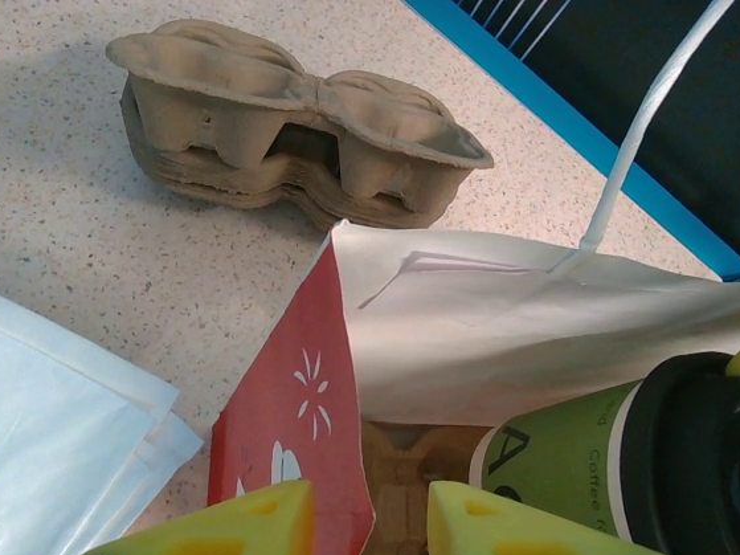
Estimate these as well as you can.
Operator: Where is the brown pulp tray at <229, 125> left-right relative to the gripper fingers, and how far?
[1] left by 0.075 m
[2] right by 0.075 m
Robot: [1]
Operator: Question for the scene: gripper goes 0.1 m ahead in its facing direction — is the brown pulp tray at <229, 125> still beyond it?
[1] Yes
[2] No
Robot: [1]
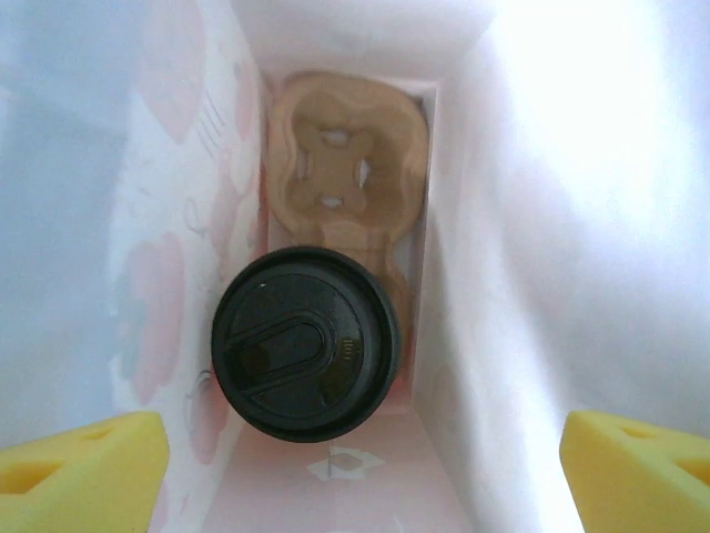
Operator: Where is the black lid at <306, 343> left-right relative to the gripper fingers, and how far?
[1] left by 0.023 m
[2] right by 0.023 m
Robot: [1]
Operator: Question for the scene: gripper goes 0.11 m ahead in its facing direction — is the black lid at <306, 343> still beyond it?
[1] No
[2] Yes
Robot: [1]
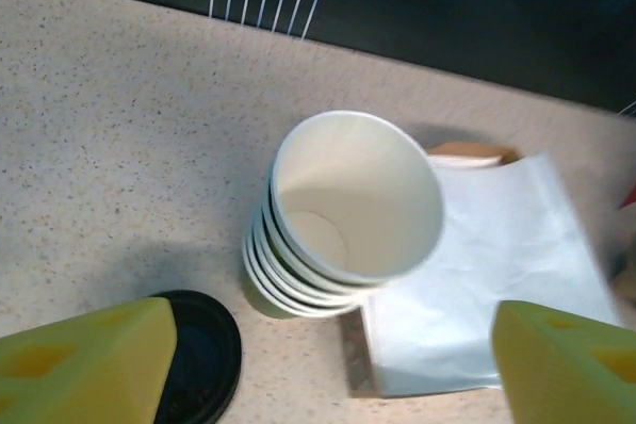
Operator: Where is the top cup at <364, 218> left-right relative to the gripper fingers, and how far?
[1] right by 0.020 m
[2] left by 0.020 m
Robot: [1]
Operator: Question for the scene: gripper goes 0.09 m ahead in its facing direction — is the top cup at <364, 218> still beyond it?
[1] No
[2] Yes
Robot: [2]
